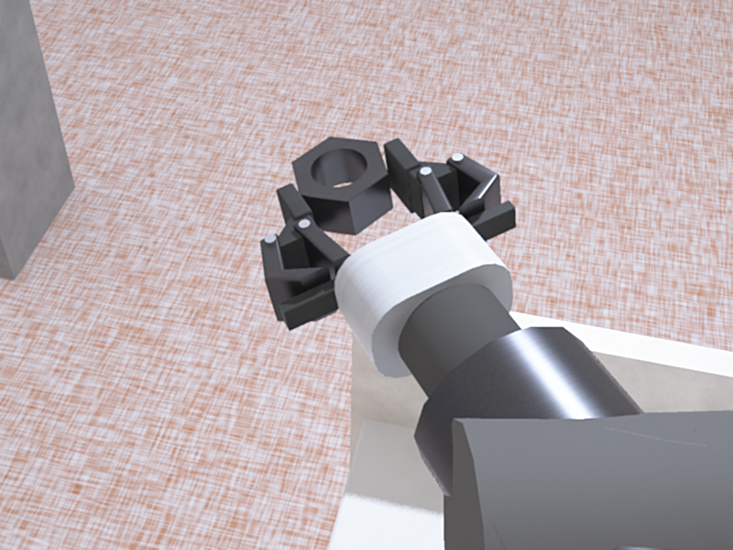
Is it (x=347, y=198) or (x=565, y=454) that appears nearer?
(x=565, y=454)

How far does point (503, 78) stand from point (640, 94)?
28.4 cm

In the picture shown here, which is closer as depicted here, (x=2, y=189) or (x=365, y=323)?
(x=365, y=323)

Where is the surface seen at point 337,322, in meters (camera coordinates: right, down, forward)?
(-0.047, 0.076, 1.633)

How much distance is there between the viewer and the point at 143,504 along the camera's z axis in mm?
1395

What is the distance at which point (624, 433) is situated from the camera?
291mm

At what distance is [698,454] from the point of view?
0.922 ft

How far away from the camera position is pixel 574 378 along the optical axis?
0.315 metres

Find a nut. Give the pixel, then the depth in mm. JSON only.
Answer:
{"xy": [349, 200], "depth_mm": 416}

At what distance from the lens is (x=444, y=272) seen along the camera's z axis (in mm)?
366

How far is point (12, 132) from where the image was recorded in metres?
1.581

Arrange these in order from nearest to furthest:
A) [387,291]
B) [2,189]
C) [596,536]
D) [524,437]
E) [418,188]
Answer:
[596,536], [524,437], [387,291], [418,188], [2,189]

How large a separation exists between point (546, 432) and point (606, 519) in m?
0.034

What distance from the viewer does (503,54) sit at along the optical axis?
216.7 centimetres

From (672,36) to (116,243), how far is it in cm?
130.0

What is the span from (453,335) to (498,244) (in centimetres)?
143.3

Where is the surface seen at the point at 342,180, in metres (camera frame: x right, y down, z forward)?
(-0.011, -0.043, 0.453)

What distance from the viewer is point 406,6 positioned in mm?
2289
